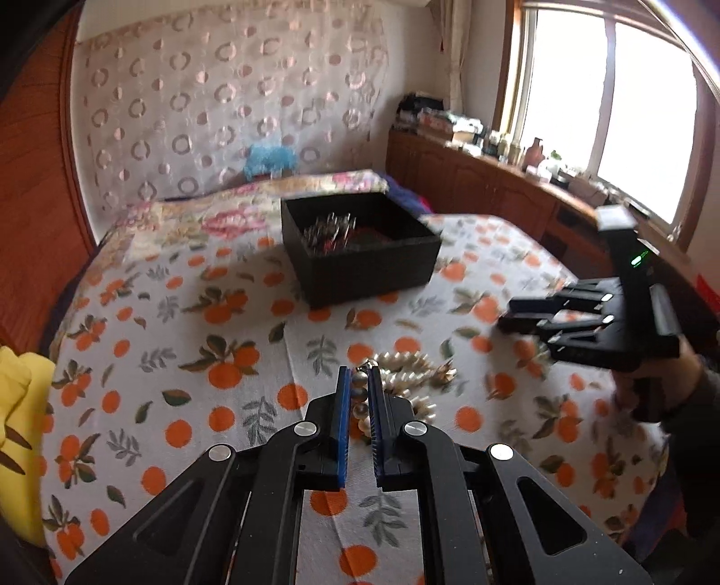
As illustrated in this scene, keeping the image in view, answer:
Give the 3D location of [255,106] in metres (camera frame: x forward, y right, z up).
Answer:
(1.459, -0.726, 1.394)

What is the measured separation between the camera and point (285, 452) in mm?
66

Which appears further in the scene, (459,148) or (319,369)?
(459,148)

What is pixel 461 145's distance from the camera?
4.866 feet

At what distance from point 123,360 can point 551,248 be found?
1.622 meters

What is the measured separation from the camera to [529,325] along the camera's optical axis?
0.216 m

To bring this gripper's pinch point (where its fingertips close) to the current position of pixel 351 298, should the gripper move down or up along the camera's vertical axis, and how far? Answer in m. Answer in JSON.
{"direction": "up", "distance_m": 0.042}

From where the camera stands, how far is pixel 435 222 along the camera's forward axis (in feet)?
1.317

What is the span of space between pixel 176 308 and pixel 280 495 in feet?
0.789

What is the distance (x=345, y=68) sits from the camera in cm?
145.9

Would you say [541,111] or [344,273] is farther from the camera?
[541,111]

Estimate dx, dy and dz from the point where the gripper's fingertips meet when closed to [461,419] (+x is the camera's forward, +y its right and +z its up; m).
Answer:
(0.044, 0.072, -0.045)

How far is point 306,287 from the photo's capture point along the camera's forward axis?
9.45 inches

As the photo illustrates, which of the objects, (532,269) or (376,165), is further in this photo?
(376,165)

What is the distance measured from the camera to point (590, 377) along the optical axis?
204 millimetres

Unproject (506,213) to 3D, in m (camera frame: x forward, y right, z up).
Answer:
(1.292, 0.795, 0.503)

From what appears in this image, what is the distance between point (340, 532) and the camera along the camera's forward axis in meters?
0.115

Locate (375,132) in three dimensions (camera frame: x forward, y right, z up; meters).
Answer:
(1.919, 0.133, 1.408)

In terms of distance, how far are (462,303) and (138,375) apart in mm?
307

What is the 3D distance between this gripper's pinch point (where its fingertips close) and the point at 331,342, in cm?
9.0

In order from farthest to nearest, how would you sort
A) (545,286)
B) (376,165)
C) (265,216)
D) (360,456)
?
1. (376,165)
2. (265,216)
3. (545,286)
4. (360,456)

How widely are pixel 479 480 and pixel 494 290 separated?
26.6 cm

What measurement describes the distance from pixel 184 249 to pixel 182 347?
0.164 m

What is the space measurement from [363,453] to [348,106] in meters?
2.213

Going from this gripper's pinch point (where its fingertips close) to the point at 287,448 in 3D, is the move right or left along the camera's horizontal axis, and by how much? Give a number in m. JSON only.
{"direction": "left", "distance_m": 0.020}

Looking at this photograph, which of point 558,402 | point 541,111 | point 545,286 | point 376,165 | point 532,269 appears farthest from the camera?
point 376,165

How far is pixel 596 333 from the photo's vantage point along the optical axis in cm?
15.3
